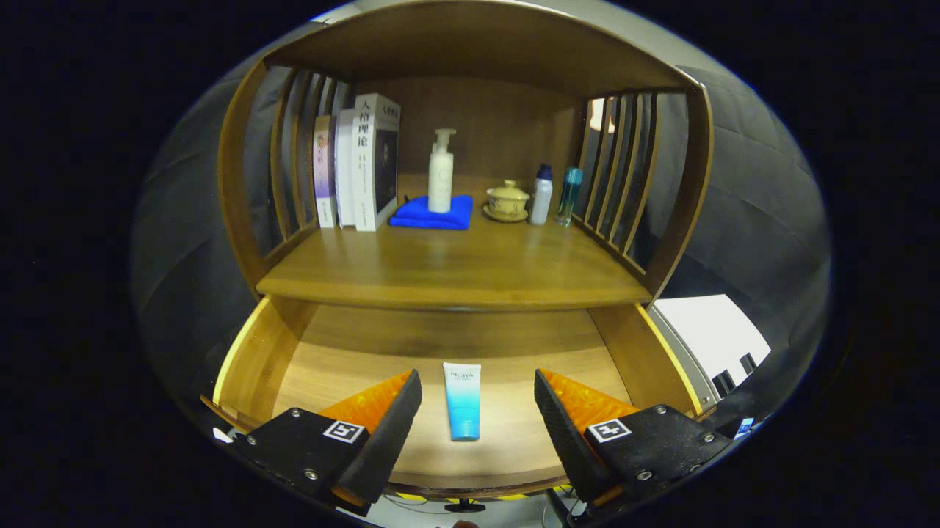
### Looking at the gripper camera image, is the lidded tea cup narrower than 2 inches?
no

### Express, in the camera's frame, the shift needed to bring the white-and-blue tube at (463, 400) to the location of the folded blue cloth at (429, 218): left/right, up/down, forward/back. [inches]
2.5 left, 10.6 up, 6.4 forward

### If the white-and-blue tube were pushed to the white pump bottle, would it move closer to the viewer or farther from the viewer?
farther

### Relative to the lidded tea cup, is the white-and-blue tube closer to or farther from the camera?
closer

